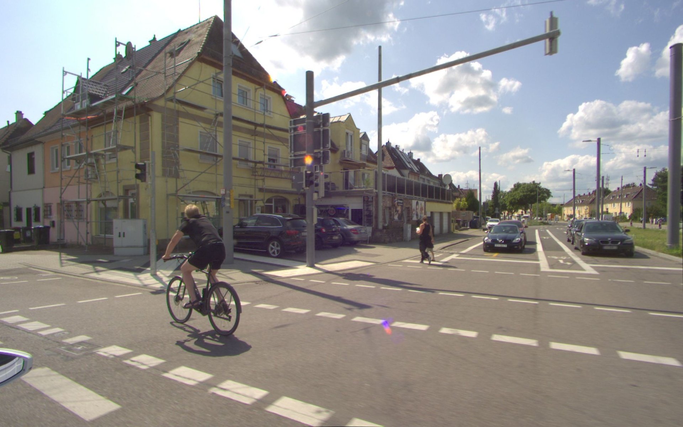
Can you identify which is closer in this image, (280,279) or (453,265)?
(280,279)

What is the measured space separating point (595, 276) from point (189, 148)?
51.8 feet

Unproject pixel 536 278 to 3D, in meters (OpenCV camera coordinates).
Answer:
(5.41, 1.55, 9.69)

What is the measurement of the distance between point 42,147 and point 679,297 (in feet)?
99.3

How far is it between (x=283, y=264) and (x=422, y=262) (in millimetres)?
5070

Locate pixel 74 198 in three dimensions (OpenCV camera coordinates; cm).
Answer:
(-1500, -114, 1959)

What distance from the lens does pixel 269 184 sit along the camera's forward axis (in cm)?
2093

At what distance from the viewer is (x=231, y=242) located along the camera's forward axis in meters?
4.75

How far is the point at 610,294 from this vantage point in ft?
24.6

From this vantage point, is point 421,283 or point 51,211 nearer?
point 421,283

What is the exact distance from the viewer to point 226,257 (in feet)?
15.2

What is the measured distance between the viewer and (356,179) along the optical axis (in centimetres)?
2888

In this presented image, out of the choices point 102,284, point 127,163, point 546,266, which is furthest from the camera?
point 127,163

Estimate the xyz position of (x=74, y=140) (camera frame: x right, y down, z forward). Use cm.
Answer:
(-1507, -433, 1965)

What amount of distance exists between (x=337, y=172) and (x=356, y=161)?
6.38 feet

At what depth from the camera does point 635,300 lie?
22.6 ft

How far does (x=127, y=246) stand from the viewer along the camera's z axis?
14.0 metres

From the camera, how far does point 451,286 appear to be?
28.1 ft

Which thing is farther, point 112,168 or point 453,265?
point 112,168

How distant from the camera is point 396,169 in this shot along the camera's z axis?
44.5 m

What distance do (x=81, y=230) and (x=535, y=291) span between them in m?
21.7

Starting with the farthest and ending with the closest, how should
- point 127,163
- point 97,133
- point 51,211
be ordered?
1. point 51,211
2. point 97,133
3. point 127,163

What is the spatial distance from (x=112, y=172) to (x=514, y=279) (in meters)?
18.3
